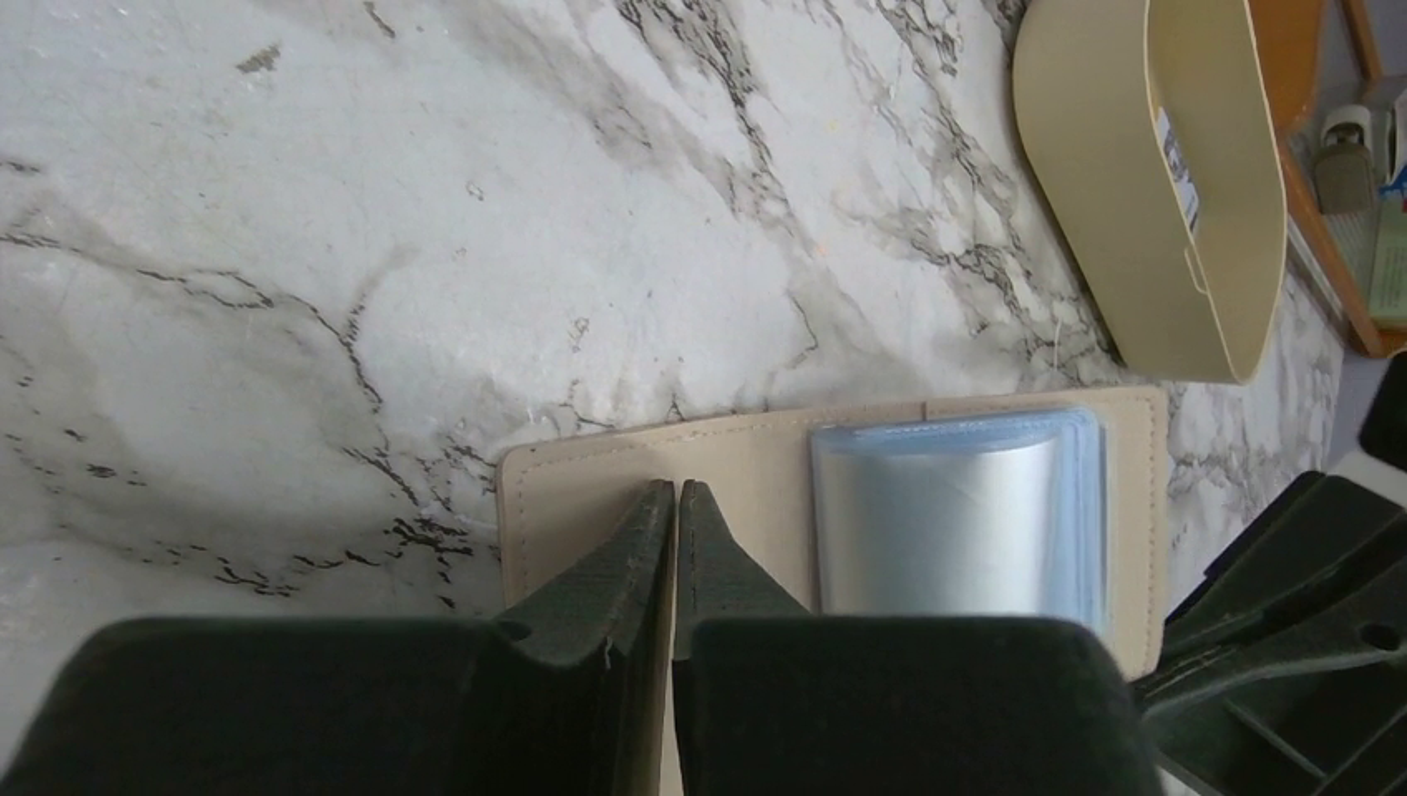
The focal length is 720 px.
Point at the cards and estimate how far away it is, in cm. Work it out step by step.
Pixel: (954, 523)
Opposite edges: (815, 521), (1105, 521)
Apparent size = 1105 - 815 = 290 px
Physical size ~ 6.6 cm
Depth = focal length * physical size / apparent size = 720 * 6.6 / 290 = 16.4 cm
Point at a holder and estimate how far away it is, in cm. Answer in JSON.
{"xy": [730, 473], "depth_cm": 16.8}
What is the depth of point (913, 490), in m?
0.16
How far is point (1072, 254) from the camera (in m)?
0.28
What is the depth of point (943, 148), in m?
0.22
